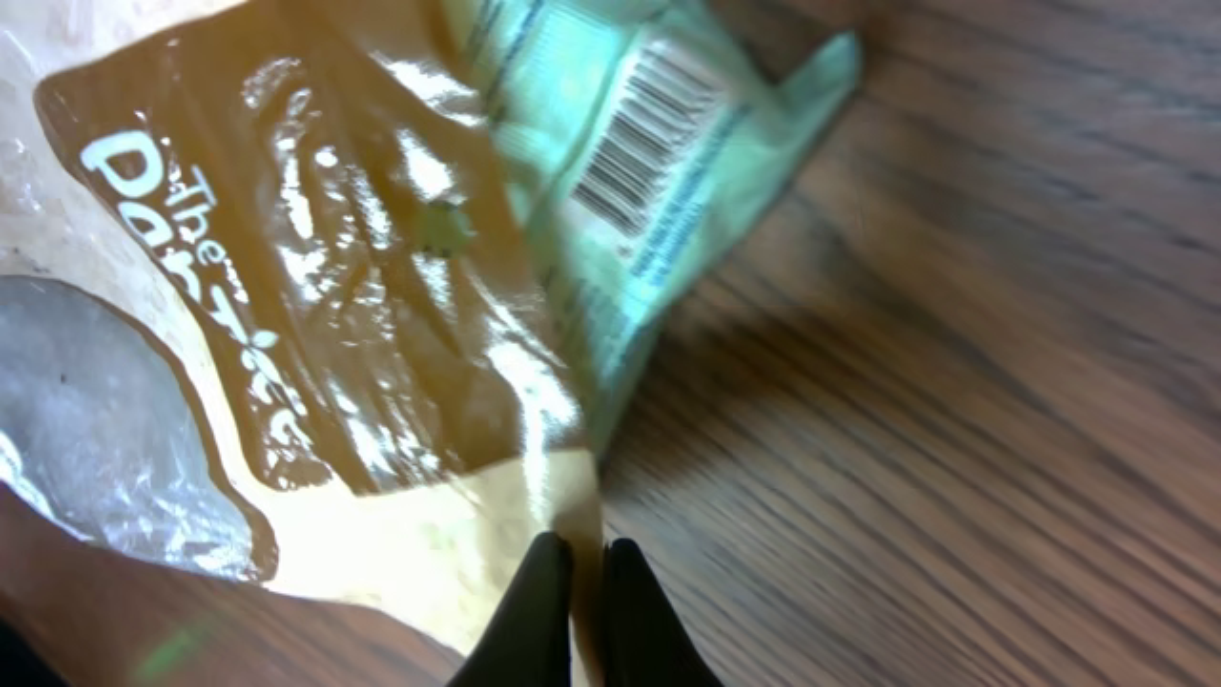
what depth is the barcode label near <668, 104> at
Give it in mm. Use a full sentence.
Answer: The distance from the camera to the barcode label near <668, 104> is 81 millimeters.
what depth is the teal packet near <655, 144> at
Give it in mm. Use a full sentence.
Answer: The distance from the camera to the teal packet near <655, 144> is 83 millimeters.
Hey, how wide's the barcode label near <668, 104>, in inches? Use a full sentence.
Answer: Width-wise, the barcode label near <668, 104> comes in at 0.4 inches.
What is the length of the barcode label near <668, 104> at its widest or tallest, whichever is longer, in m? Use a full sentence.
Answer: At full length, the barcode label near <668, 104> measures close to 0.024 meters.
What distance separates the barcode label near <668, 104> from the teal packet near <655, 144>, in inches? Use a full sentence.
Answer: The direct distance between the barcode label near <668, 104> and the teal packet near <655, 144> works out to 0.2 inches.
